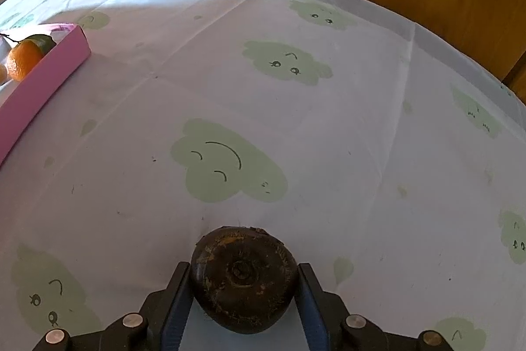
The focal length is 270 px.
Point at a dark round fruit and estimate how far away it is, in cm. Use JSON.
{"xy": [244, 282], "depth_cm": 10.1}
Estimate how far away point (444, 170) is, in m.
0.151
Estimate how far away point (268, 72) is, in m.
0.174
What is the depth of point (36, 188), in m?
0.133
